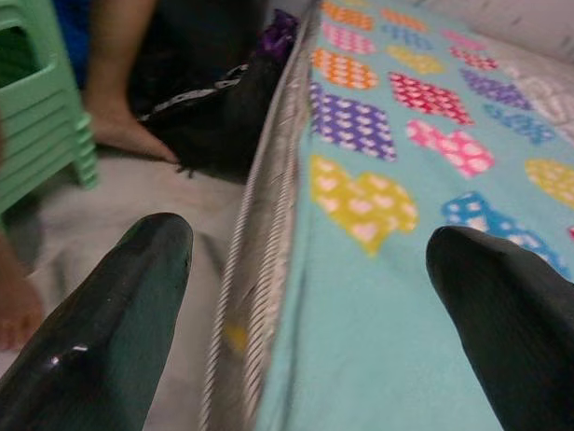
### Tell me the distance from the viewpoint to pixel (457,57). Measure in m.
0.886 m

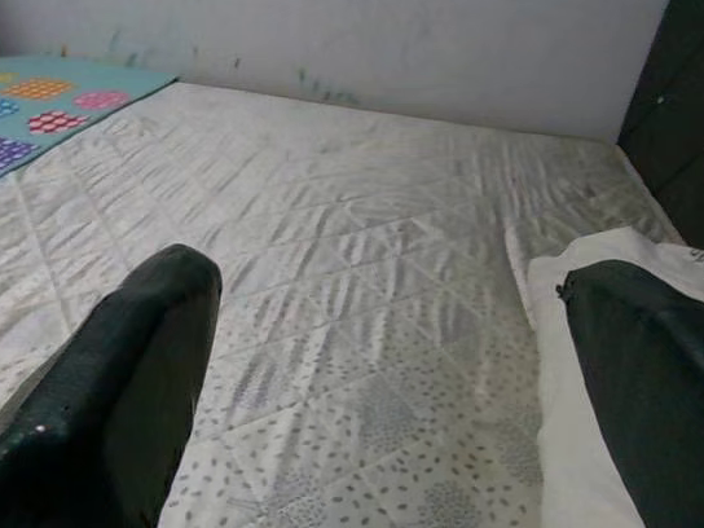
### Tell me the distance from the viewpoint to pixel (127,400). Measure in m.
0.062 m

